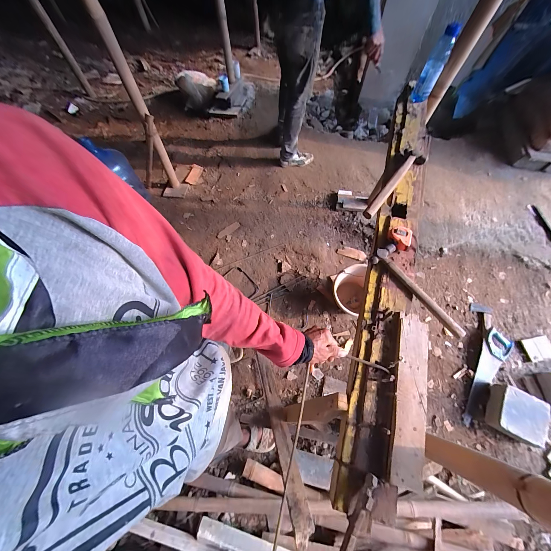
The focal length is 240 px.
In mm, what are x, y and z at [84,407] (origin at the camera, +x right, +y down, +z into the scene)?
(-76, 52, 94)

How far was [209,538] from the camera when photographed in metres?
0.946

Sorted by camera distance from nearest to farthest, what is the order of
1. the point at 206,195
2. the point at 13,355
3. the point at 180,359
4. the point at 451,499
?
the point at 13,355 → the point at 180,359 → the point at 451,499 → the point at 206,195

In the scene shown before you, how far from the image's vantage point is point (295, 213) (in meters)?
1.797

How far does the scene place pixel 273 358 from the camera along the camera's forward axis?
468mm

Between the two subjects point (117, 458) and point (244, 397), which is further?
point (244, 397)

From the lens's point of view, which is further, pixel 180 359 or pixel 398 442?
pixel 398 442

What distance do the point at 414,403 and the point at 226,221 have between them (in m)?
1.705

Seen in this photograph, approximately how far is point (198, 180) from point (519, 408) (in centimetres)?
271.7

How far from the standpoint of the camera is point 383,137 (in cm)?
234.3

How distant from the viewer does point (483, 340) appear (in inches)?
55.07

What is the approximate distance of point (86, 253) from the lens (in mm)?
180

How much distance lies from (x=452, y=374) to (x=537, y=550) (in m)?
0.743

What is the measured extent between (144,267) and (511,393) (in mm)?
1742

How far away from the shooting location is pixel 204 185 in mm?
2167

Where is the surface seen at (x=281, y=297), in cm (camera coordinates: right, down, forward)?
(3.5, 14.2, 151.2)

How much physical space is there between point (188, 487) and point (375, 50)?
7.433 feet

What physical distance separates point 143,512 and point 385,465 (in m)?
0.419

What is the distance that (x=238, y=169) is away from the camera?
2.268 m

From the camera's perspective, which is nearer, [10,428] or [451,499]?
[10,428]

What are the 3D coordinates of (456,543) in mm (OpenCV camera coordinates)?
(752, 1111, 984)

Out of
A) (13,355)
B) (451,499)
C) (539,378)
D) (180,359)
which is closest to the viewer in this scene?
(13,355)

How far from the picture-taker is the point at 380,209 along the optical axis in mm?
739
